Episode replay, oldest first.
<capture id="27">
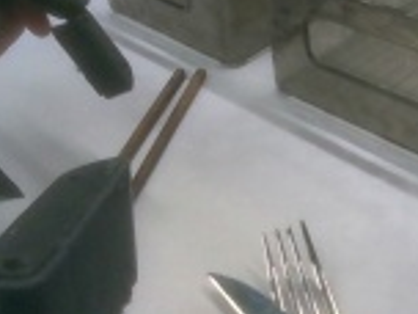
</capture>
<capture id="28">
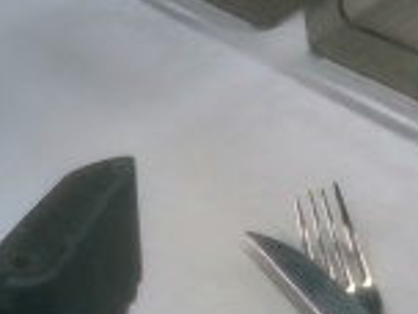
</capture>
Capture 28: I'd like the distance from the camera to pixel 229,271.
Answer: That's 0.243 m.
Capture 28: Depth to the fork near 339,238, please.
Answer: Maybe 0.244 m.
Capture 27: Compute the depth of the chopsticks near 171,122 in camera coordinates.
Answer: 0.346 m, roughly.
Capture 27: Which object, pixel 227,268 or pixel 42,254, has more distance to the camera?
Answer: Pixel 227,268 is deeper.
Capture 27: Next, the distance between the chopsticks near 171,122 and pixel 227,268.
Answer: approx 0.115 m
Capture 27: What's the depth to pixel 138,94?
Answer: About 0.379 m.
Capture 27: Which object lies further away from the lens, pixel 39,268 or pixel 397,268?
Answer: Pixel 397,268 sits farther back.
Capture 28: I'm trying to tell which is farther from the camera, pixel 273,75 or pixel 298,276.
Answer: Pixel 273,75 is more distant.
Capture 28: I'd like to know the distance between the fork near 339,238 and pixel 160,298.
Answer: I get 0.076 m.
